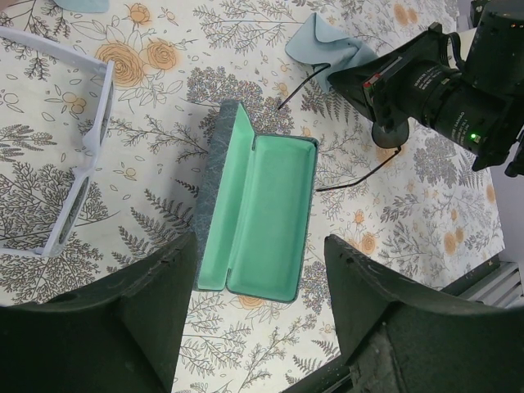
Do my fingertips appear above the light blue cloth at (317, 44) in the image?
nope
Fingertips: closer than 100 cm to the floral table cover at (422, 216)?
yep
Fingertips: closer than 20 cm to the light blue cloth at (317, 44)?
nope
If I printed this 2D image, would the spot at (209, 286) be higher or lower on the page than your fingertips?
lower
